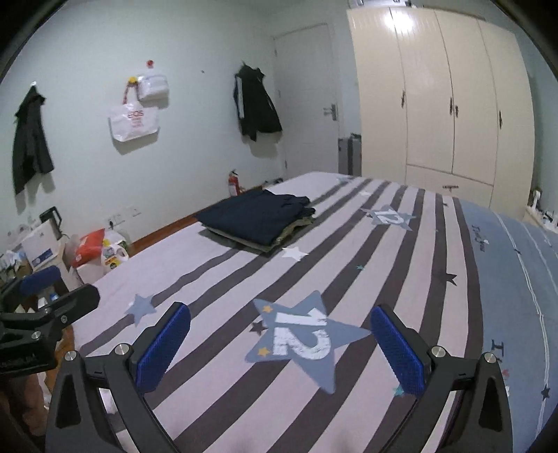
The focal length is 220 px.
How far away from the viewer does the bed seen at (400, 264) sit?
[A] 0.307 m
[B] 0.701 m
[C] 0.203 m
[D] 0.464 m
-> D
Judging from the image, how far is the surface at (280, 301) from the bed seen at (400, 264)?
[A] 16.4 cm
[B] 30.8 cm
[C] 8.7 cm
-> B
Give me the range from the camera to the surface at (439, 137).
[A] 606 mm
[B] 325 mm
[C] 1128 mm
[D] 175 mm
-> C
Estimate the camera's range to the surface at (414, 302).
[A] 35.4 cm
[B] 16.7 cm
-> A
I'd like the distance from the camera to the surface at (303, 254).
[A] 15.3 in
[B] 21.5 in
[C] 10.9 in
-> B
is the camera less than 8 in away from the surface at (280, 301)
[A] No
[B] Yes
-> A
